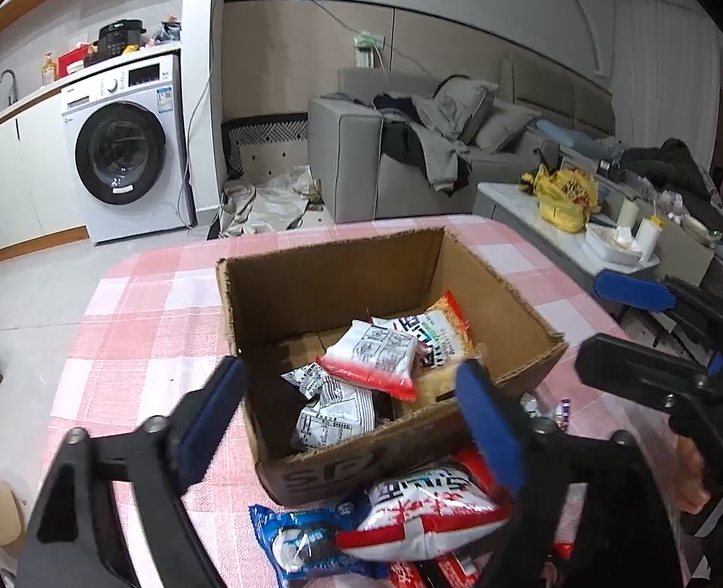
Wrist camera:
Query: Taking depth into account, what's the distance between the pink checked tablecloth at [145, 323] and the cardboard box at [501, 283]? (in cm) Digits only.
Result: 42.7
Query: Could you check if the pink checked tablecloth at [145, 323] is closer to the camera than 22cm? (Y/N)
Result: N
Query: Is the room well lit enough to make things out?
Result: Yes, the room is bright enough to see the objects clearly.
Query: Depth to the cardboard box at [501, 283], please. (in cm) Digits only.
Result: 26.8
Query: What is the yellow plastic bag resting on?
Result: The low table by the sofa
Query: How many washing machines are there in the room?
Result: One
